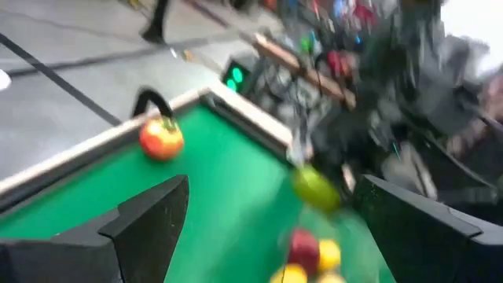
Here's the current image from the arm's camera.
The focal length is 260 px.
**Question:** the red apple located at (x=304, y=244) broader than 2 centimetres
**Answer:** yes

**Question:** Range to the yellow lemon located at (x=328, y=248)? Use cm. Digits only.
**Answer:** 47.8

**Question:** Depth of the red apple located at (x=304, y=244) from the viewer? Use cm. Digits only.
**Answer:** 42.9

